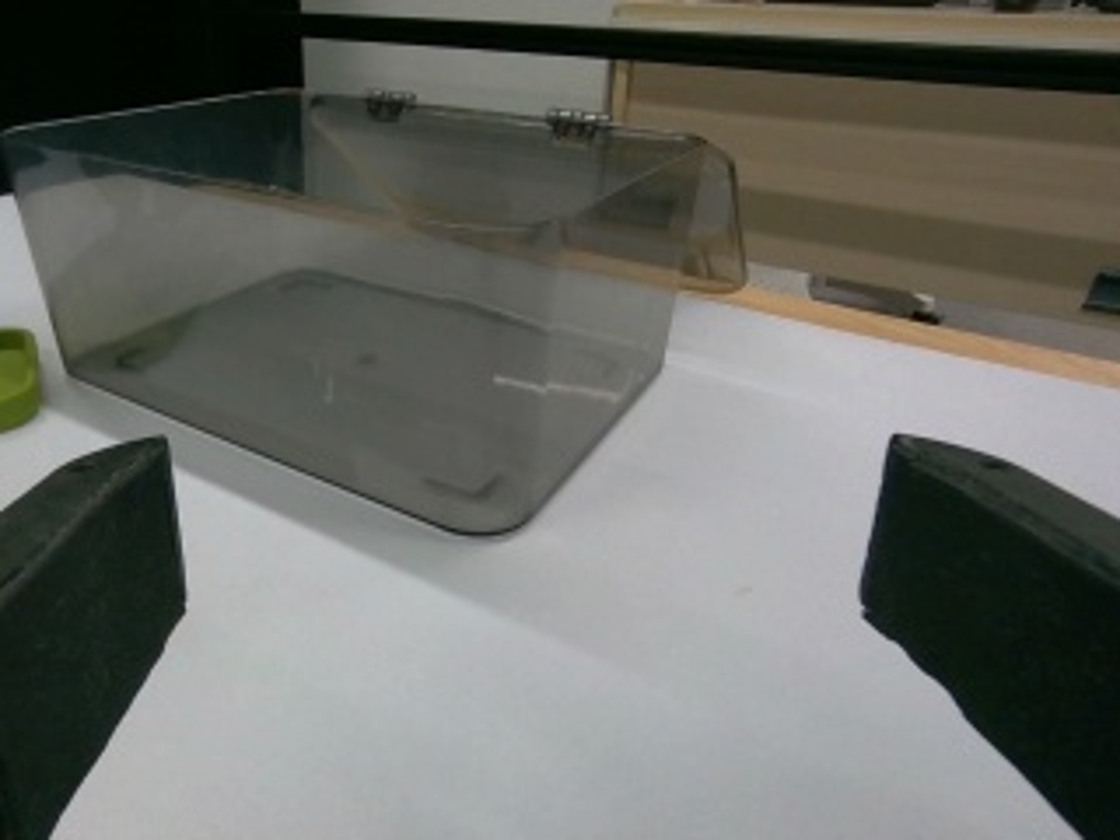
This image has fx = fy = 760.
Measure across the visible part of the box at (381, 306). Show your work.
True size ≈ 25.1 cm
Endpoints: (36, 264), (668, 341)
Apparent size = √((668 - 36)² + (341 - 264)²) = 637 px
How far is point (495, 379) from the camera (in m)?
0.208
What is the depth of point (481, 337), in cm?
20.2
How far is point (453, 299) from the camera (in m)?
0.200
